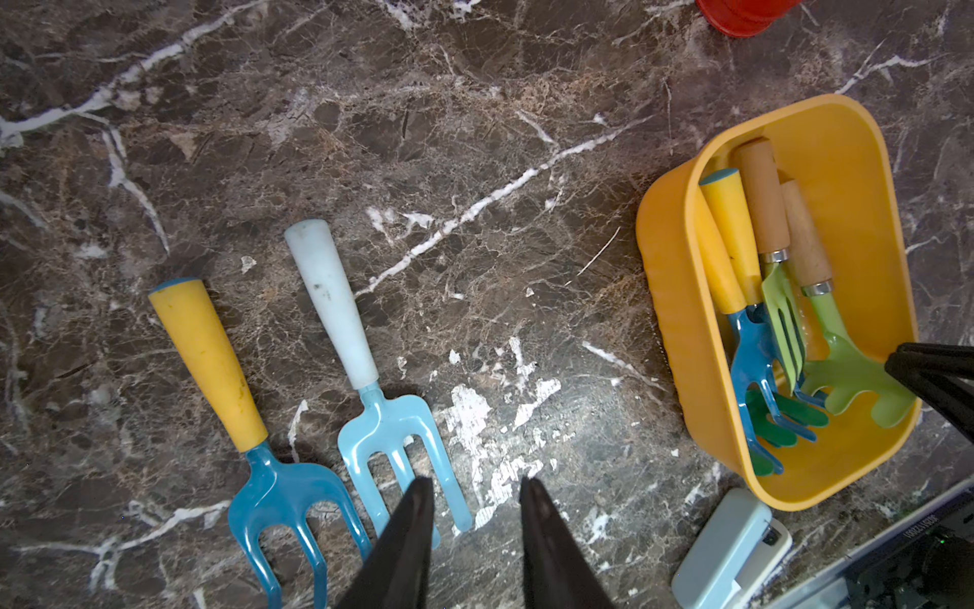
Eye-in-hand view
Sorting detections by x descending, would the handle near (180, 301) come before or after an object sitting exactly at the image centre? After.
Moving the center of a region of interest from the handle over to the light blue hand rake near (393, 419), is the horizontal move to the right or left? Right.
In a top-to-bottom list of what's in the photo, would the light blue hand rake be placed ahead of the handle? No.
